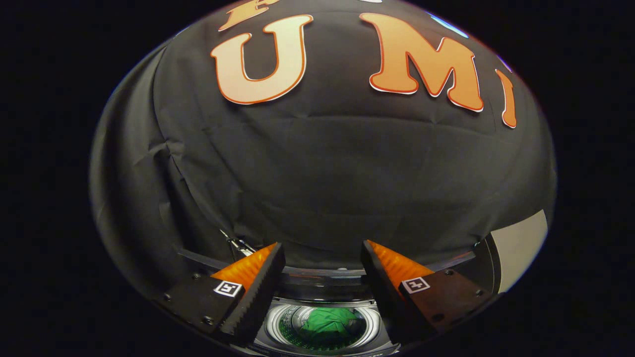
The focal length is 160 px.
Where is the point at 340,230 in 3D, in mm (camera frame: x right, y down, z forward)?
(75, 228, 612)

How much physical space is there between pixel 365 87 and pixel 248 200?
23.64 inches

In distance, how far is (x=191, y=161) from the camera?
44.3 cm

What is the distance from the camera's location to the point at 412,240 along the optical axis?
610 mm

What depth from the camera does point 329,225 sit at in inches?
23.77

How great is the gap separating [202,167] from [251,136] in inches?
10.67

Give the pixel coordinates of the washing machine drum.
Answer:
[321, 325]

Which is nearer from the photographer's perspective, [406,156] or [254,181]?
[406,156]

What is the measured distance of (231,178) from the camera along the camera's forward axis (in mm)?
546

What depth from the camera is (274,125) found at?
0.40 m

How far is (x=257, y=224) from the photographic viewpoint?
2.236ft

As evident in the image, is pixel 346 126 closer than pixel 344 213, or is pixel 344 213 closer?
pixel 346 126

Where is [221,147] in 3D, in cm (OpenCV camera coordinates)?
(-35.3, -13.4, 46.6)

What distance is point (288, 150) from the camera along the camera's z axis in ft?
1.44

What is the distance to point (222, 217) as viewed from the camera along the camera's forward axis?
0.61 meters

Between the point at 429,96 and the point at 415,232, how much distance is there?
601 millimetres

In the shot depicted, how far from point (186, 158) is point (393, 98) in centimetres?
69.3

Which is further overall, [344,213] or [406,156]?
[344,213]
